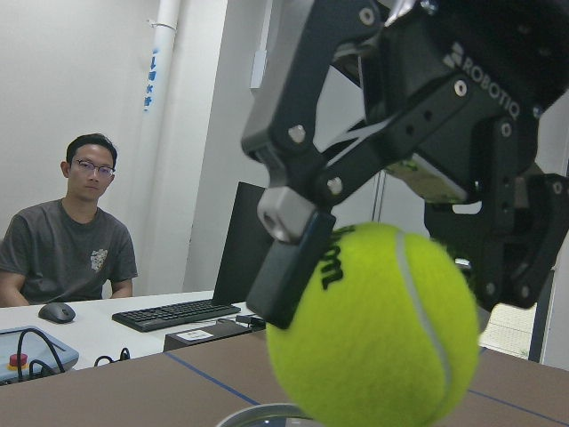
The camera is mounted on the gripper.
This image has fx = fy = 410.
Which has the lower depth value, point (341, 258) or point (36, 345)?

point (341, 258)

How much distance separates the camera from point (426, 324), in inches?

4.7 in

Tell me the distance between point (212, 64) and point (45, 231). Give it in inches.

53.5 in

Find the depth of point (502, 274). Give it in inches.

6.5 in

